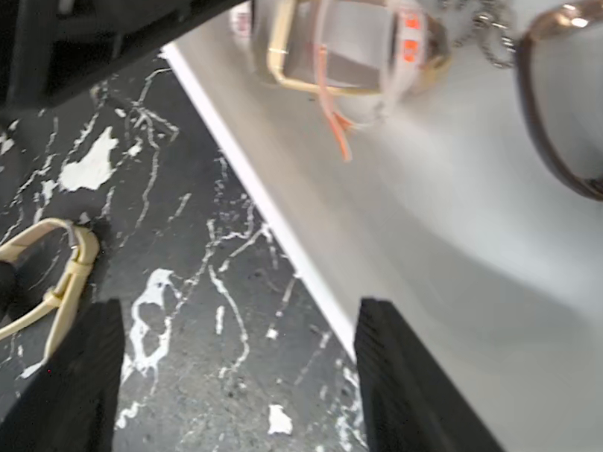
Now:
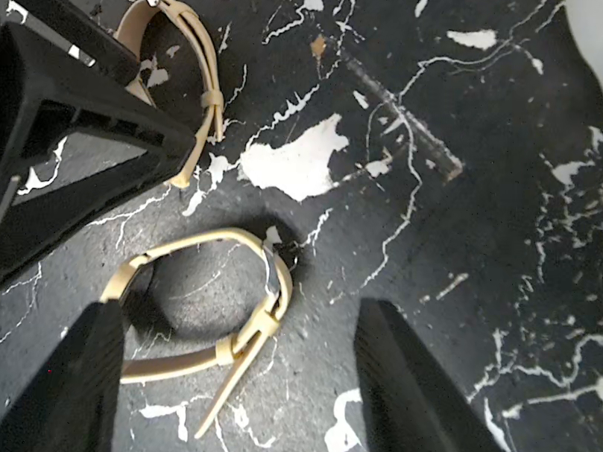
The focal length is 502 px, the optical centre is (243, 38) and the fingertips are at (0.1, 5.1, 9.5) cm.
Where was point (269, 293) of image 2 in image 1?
[74, 247]
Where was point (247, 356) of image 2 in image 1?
[65, 294]
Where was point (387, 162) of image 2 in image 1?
[139, 144]
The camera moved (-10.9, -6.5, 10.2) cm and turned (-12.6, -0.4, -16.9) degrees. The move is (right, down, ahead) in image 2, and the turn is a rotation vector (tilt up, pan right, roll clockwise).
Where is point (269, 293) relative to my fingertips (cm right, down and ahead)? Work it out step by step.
Match in image 1: (74, 247)
Lens distortion: small
Corrected for the turn = (74, 247) rotated by (12.6, 0.4, 16.9) degrees = (52, 75)
Parallax in y = 75 - 293 = -218 px
Pixels from centre = 75 - 38 = 37 px
Depth = (focal length * move down - pixels from centre * move ahead) / parallax = (502 * (-6.5) - 37 * 10.2) / (-218) = (-3263 - 377.4) / (-218) = -3640.4 / (-218) = 16.7 cm
Right of the camera ~ 0.9 cm
Down from the camera ~ 7.9 cm
Offset = (right, down, depth) - fingertips = (0.9, 7.9, 16.7) - (0.1, 5.1, 9.5) = (0.8, 2.8, 7.2) cm
Would closing now pinch that exact spot? no
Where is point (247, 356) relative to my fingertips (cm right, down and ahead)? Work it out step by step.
Match in image 1: (65, 294)
Lens distortion: small
Corrected for the turn = (65, 294) rotated by (12.6, 0.4, 16.9) degrees = (35, 112)
Parallax in y = 112 - 356 = -244 px
Pixels from centre = 112 - 38 = 74 px
Depth = (focal length * move down - pixels from centre * move ahead) / parallax = (502 * (-6.5) - 74 * 10.2) / (-244) = (-3263 - 754.8) / (-244) = -4017.8 / (-244) = 16.5 cm
Right of the camera ~ 0.1 cm
Down from the camera ~ 9.7 cm
Offset = (right, down, depth) - fingertips = (0.1, 9.7, 16.5) - (0.1, 5.1, 9.5) = (0.0, 4.6, 7.0) cm
Would closing now pinch that exact spot? no
